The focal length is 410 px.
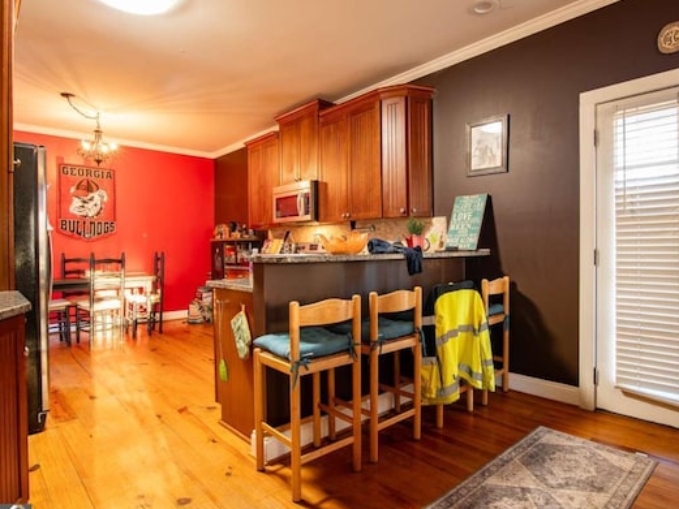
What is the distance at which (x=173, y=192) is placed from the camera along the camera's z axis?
687 cm

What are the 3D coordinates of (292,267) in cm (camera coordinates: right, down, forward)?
(-25, 7, 227)

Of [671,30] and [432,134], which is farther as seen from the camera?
[432,134]

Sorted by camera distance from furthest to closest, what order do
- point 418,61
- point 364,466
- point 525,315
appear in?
1. point 418,61
2. point 525,315
3. point 364,466

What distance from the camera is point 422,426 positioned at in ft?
8.12

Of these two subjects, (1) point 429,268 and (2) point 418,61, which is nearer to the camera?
(1) point 429,268

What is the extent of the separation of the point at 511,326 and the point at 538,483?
4.77ft

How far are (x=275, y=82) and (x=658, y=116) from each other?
3260 mm

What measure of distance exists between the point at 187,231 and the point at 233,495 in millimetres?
5695

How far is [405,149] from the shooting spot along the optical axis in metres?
3.62

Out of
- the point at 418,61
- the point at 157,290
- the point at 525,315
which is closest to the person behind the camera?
the point at 525,315

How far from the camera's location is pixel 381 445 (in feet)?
7.40

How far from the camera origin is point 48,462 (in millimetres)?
2242

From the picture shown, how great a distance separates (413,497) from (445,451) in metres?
0.46

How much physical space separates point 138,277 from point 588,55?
5609 millimetres

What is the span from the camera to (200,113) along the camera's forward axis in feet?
16.9

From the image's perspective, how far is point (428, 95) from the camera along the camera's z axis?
3.66 meters

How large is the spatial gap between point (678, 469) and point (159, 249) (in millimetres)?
6670

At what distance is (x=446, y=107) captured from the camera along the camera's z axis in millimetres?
3561

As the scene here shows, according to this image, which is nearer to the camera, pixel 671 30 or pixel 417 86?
pixel 671 30

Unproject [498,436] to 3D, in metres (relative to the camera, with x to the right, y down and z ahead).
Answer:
(0.92, 1.05, 2.31)

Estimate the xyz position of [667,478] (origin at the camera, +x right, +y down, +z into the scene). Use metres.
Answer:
(1.55, 1.06, 1.83)

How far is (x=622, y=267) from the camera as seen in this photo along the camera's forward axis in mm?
2526
